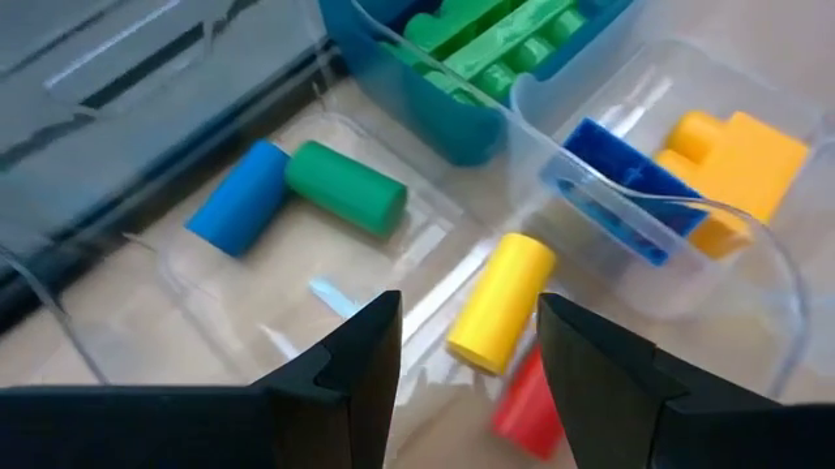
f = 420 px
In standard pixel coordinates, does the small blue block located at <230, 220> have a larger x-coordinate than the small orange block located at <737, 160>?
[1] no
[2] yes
[1] no

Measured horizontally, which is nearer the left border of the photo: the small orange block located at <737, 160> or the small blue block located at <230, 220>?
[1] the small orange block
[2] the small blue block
[2] the small blue block

